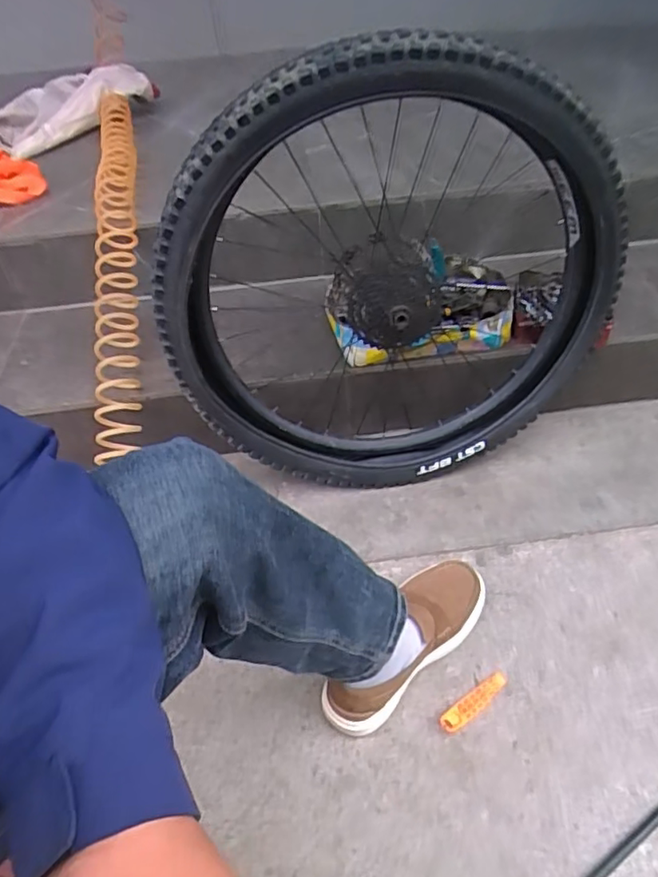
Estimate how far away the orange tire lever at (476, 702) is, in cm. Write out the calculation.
Edges: (442, 729), (505, 676)
True size: about 10.4 cm
Apparent size = sqrt((505 - 442)^2 + (729 - 676)^2) = 82 px
Focal length: about 590 px
Depth = focal length * true size / apparent size = 590 * 10.4 / 82 = 74.8 cm
